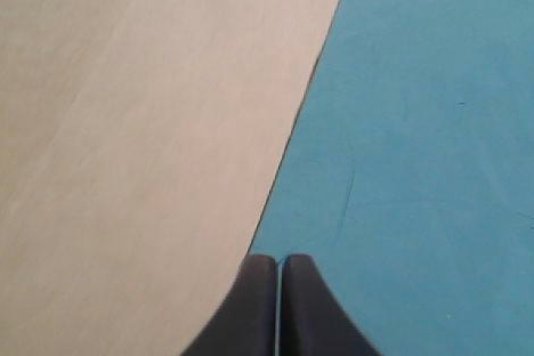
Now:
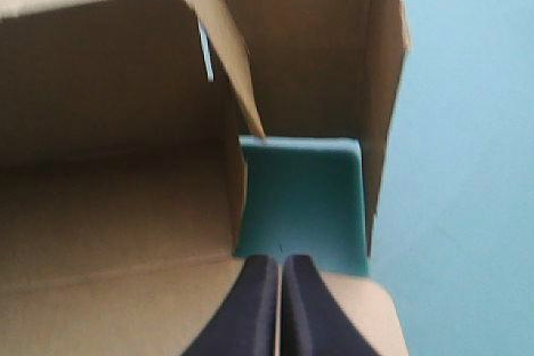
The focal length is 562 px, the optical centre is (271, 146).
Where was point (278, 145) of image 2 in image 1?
out of view
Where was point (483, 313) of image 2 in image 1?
out of view
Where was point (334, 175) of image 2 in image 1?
out of view
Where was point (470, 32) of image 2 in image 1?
out of view
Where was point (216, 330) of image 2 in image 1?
on the gripper
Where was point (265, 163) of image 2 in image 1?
out of view
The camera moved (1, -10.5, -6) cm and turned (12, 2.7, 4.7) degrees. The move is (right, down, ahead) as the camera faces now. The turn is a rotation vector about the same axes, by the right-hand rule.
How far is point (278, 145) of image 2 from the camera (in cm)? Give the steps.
Match in image 1: out of view, so can't triangulate
Depth by eye ≈ 43.2 cm
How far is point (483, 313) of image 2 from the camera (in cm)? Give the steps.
Match in image 1: out of view, so can't triangulate
Depth by eye ≈ 35.3 cm
